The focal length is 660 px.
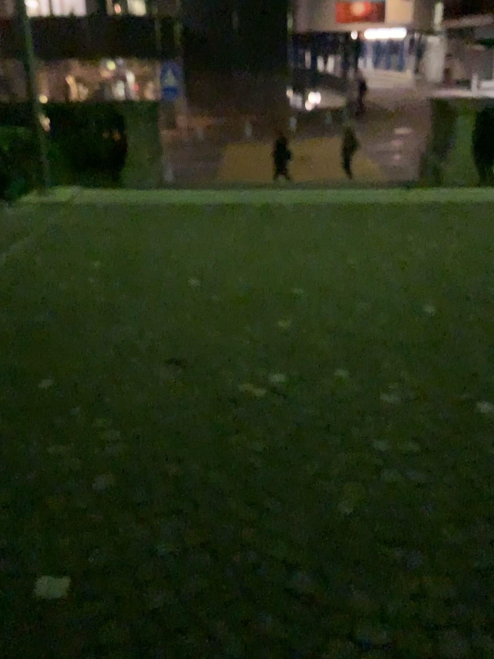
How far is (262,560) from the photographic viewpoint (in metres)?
2.12

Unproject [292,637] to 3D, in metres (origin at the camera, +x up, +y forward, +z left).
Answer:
(-0.84, 1.83, -0.13)

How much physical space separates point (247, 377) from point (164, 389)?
419mm

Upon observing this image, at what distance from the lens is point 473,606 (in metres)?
1.93

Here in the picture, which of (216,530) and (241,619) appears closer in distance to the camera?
(241,619)

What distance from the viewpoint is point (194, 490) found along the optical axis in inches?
97.3

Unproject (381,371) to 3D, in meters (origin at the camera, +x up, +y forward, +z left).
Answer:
(-0.21, 3.37, -0.68)

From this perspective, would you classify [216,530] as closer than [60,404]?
Yes

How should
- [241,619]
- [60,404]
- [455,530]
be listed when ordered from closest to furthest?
[241,619] → [455,530] → [60,404]

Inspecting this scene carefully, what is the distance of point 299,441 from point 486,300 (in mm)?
2105

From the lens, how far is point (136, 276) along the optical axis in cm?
491

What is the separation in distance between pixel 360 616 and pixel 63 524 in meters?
1.04

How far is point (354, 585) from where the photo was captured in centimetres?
201

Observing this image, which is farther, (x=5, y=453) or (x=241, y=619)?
(x=5, y=453)

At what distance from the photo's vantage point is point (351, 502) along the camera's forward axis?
238 cm

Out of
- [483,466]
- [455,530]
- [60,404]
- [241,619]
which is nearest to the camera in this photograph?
[241,619]

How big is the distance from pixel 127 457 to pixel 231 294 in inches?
78.8

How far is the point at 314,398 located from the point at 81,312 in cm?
179

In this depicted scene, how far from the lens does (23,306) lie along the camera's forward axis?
4.32 m

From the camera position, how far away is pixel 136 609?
1949 mm

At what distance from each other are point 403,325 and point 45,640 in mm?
2693

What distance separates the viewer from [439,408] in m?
3.00

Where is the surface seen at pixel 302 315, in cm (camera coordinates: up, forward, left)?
(8, 410, -34)
